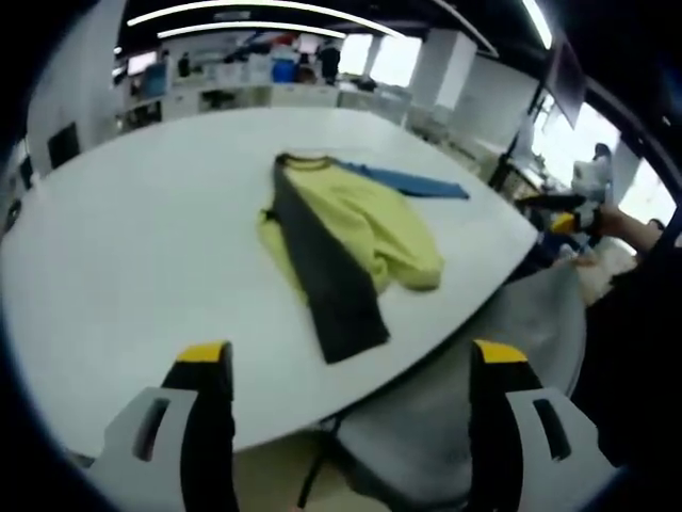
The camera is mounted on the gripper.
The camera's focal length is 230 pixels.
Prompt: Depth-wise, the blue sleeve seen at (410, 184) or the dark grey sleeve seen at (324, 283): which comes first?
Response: I'd say the dark grey sleeve.

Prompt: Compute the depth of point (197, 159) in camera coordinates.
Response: Maybe 45.9 cm.

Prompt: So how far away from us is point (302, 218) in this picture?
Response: 36.8 cm, roughly.

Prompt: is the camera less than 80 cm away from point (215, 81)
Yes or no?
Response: No.

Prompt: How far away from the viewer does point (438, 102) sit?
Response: The camera is 333.5 cm from point (438, 102).

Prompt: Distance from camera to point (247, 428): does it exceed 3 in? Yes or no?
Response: Yes.

